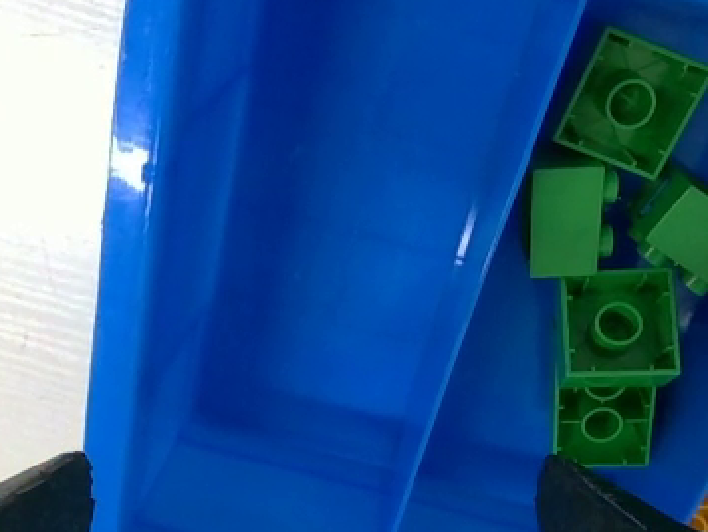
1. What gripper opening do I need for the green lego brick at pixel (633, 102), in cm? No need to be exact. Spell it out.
Three centimetres
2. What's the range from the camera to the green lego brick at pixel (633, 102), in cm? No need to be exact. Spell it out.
Twenty-one centimetres
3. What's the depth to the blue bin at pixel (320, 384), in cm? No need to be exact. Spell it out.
Twenty-nine centimetres
